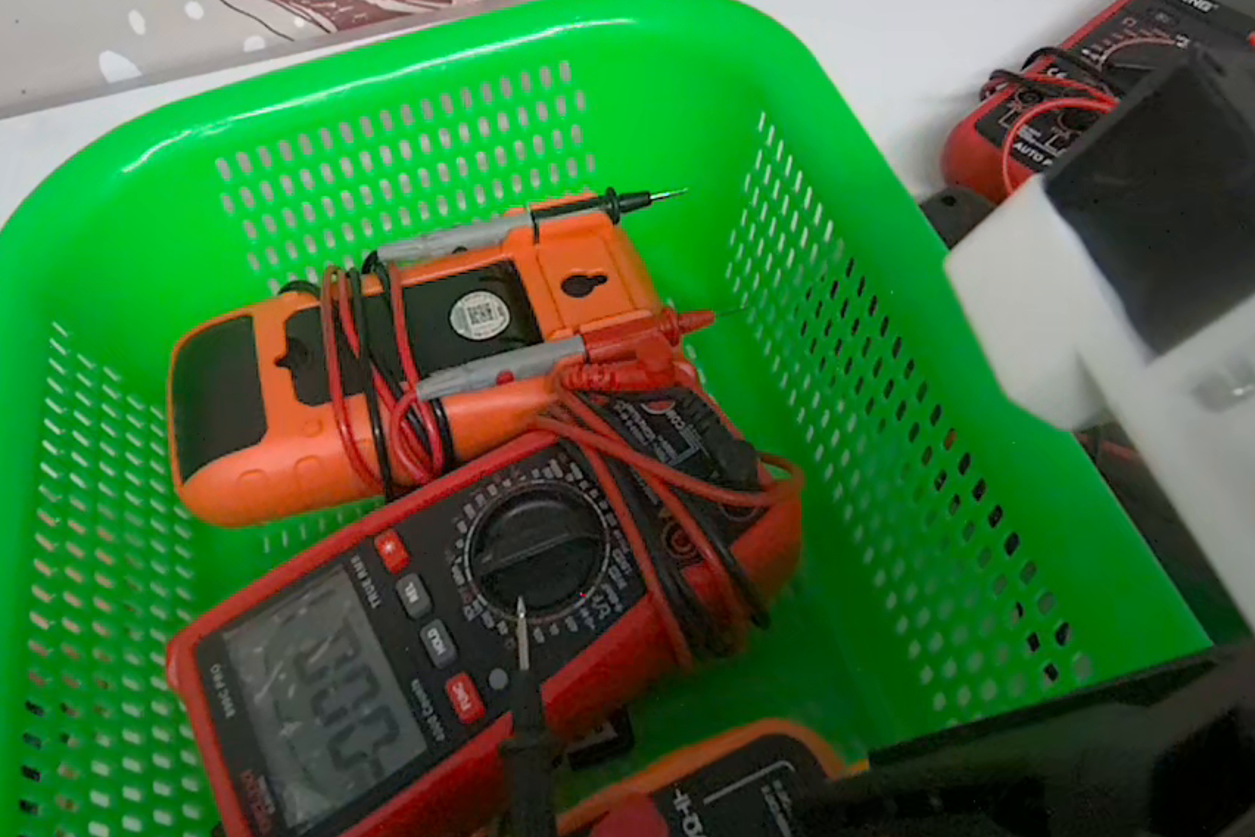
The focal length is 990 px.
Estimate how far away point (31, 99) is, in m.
0.556
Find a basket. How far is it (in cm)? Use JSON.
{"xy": [975, 593], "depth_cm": 25.0}
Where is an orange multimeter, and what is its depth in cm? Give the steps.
Location: (289, 403)
Edges: (172, 464), (639, 259)
Apparent size = sqrt((639 - 172)^2 + (464 - 259)^2) = 510 px
Real size: about 16.6 cm
Depth = focal length * real size / apparent size = 990 * 16.6 / 510 = 32.2 cm
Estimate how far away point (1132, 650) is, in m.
0.206
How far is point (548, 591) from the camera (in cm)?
26.6
